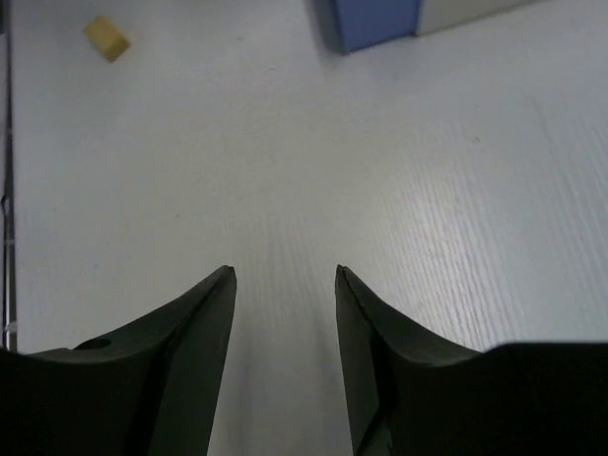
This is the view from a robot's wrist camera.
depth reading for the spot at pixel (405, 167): 0.253 m
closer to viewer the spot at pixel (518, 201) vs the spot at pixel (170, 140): The spot at pixel (518, 201)
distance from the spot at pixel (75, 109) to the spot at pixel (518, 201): 0.335 m
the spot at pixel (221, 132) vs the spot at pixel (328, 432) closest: The spot at pixel (328, 432)
